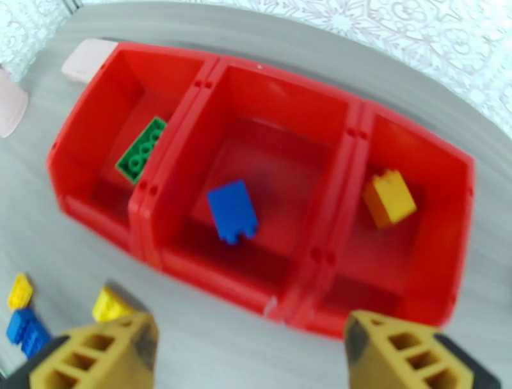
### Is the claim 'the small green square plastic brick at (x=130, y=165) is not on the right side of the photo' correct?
yes

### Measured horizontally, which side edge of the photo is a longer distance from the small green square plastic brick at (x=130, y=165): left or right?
right

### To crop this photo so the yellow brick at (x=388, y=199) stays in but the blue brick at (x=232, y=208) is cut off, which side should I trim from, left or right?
left

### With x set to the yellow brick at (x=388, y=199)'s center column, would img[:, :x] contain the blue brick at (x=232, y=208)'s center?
yes

